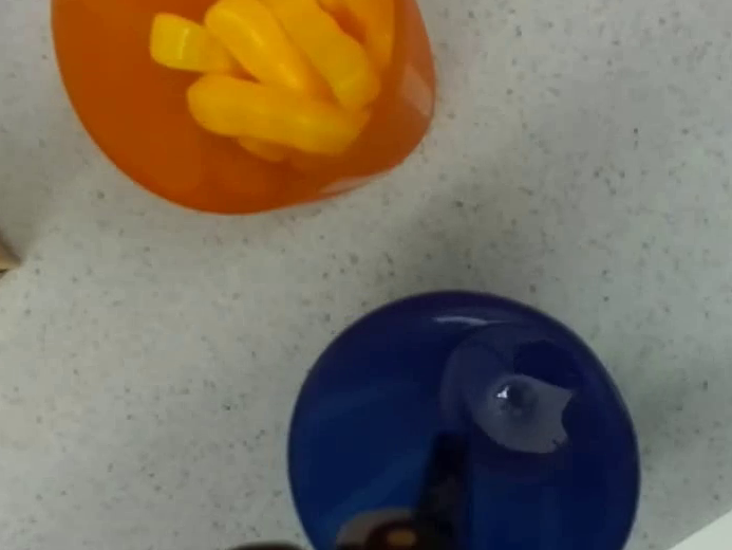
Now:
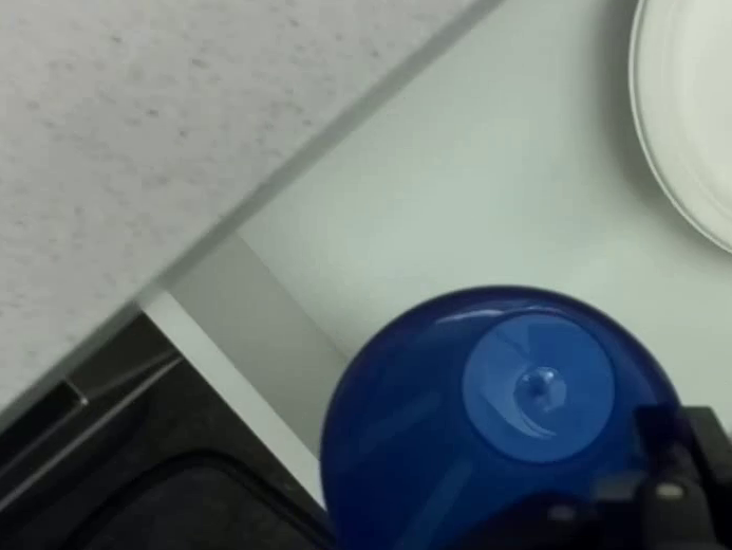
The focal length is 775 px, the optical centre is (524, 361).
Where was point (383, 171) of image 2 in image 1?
hidden
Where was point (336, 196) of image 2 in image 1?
hidden
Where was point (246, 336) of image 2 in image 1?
out of view
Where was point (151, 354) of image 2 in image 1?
out of view
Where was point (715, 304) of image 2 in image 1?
out of view
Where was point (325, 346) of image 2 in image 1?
out of view
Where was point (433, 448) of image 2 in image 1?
out of view
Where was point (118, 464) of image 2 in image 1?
out of view
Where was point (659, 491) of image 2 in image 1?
on the gripper
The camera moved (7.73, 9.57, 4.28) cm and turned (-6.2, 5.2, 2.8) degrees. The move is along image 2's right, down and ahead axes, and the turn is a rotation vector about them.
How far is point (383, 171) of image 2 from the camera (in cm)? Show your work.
Match in image 1: hidden, so can't triangulate
Depth by eye ≈ 36.3 cm
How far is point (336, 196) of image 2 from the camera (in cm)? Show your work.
Match in image 1: hidden, so can't triangulate
Depth by eye ≈ 36.6 cm
